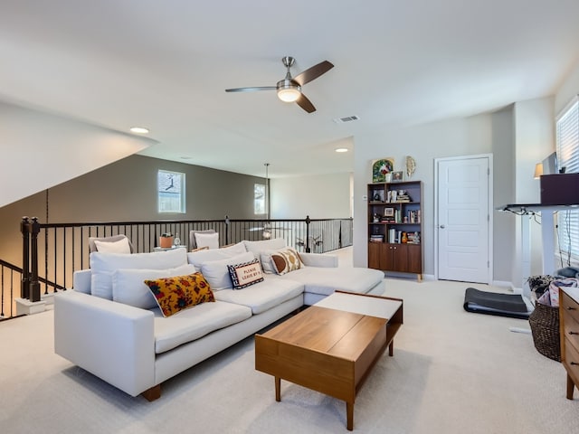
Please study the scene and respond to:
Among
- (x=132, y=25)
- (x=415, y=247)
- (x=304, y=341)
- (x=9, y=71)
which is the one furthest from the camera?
(x=415, y=247)

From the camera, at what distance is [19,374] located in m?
2.12

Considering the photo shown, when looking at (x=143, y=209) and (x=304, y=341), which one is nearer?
(x=304, y=341)

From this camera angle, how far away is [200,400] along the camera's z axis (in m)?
1.83

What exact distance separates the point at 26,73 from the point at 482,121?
5.88m

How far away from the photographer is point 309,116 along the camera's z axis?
4.39 m

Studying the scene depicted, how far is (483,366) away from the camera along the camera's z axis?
88.2 inches

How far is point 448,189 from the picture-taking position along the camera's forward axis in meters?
4.96

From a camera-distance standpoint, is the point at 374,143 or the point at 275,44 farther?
the point at 374,143

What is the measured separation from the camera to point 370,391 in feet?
6.28

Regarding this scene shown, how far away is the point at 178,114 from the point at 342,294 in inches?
131

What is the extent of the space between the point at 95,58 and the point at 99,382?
8.84 ft

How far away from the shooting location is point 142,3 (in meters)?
2.02

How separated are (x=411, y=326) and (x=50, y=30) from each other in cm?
403

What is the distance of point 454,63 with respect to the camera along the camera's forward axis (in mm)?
2951

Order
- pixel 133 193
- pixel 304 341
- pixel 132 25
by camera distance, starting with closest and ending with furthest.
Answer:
1. pixel 304 341
2. pixel 132 25
3. pixel 133 193

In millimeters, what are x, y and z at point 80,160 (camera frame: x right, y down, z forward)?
(-3176, -861, 4547)

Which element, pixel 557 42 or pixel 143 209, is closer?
pixel 557 42

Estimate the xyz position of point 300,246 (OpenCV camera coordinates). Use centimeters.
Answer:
(36, 92, 939)

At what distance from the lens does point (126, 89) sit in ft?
11.1

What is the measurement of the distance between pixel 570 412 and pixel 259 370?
5.93 feet

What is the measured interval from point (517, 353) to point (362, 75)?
294 centimetres

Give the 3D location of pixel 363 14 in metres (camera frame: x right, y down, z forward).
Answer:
(0.54, -1.49, 2.19)
